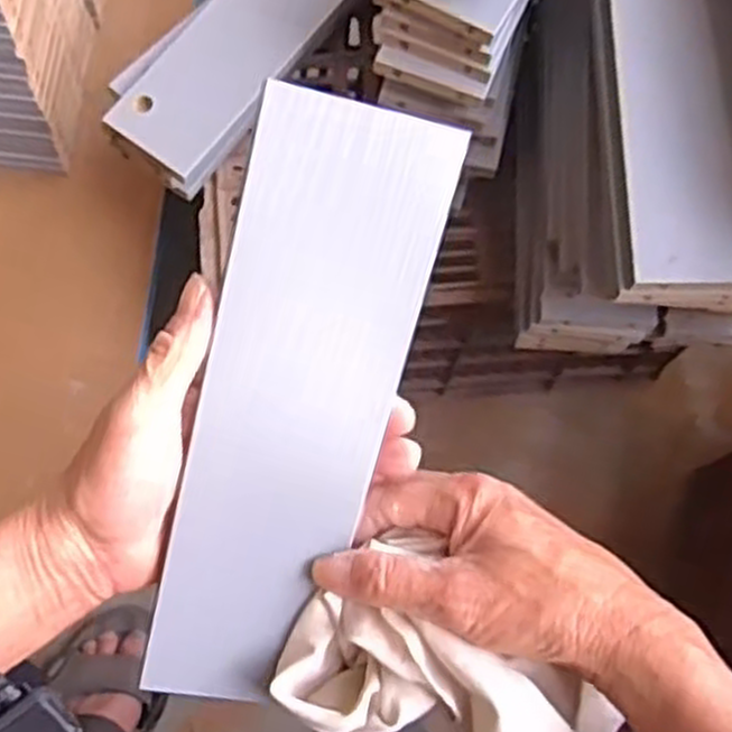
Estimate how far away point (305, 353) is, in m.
0.38
